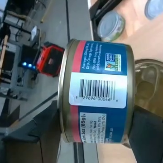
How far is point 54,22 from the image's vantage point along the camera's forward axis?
3243 millimetres

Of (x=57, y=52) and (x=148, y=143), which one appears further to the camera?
(x=57, y=52)

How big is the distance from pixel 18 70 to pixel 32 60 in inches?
19.89

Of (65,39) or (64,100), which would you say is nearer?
(64,100)

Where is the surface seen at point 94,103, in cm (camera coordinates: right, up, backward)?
(0.7, -1.2, -8.2)

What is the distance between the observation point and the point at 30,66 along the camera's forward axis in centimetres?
301.7

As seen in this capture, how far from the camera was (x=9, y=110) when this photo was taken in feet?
12.216

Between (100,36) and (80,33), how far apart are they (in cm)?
189.1

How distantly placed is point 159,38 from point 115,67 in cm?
14.4

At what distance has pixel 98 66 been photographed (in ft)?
0.279

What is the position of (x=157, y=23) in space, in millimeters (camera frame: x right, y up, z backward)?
(102, 79, -199)

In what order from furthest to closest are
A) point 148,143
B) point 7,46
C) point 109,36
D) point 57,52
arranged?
point 7,46
point 57,52
point 109,36
point 148,143

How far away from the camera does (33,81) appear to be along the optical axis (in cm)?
347.8

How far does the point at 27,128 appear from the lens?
64 millimetres

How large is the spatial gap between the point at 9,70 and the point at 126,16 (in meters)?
3.287

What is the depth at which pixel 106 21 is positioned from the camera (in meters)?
0.456

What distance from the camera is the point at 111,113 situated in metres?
0.083
